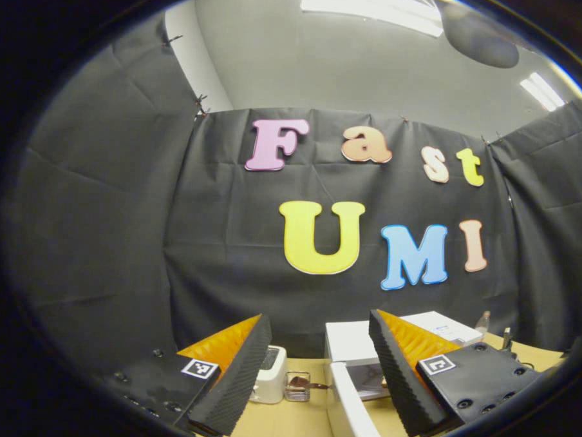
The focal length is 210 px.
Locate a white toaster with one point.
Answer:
(272, 376)

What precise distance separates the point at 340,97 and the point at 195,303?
259.9cm

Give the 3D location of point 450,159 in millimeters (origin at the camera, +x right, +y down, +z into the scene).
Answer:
(937, -414, 911)

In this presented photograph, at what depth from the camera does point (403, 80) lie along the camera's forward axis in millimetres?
1498

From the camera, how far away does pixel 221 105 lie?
2.031m

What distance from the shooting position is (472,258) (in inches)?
28.09

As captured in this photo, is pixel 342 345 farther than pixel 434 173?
No

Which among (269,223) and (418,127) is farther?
(418,127)

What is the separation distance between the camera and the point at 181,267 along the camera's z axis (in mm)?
729

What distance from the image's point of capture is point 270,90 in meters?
2.067

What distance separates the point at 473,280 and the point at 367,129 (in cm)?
108.3

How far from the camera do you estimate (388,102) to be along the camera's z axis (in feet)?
6.268

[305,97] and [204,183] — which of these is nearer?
[204,183]

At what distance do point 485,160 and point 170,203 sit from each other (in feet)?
6.292

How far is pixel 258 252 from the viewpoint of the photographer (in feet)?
2.521

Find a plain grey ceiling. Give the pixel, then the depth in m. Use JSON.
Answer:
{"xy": [315, 70], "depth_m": 1.694}

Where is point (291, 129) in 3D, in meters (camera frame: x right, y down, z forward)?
(-0.010, -0.535, 0.997)

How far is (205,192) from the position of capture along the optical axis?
84.3cm

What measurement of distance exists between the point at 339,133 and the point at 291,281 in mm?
845
